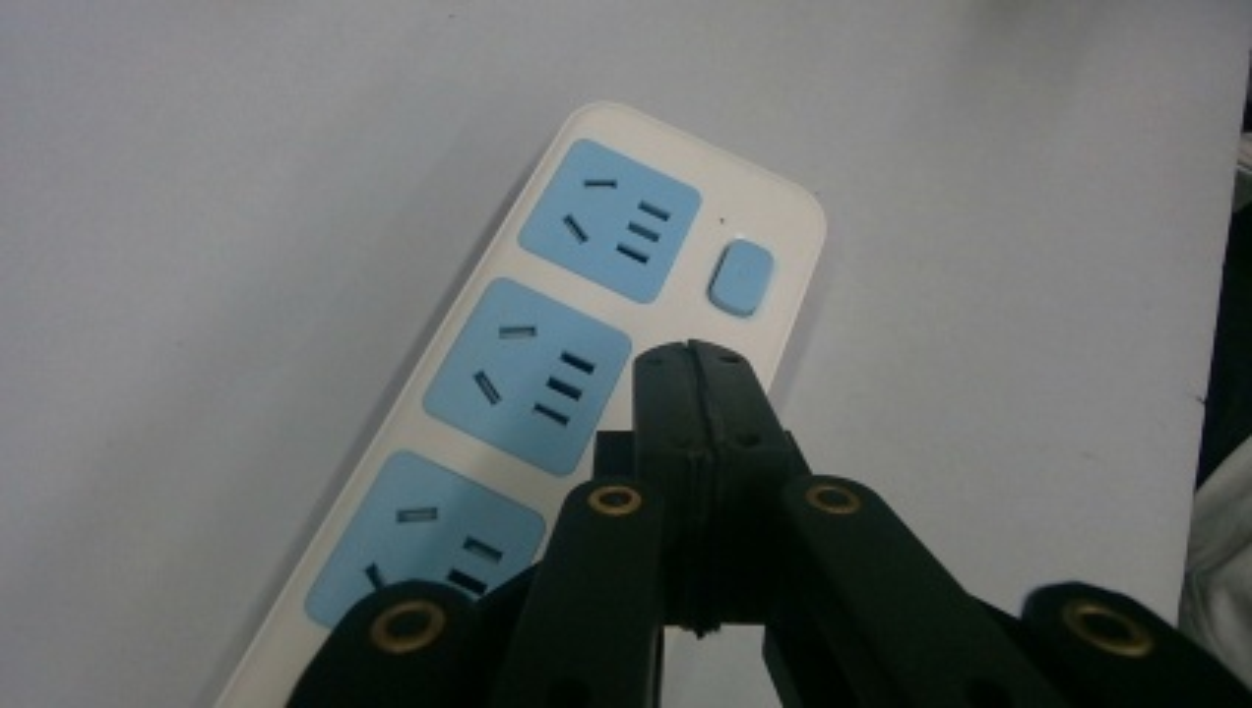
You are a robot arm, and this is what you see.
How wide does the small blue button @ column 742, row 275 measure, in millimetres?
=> I'd estimate 12mm.
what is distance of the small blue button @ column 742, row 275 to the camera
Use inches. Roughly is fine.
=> The depth is 6in.
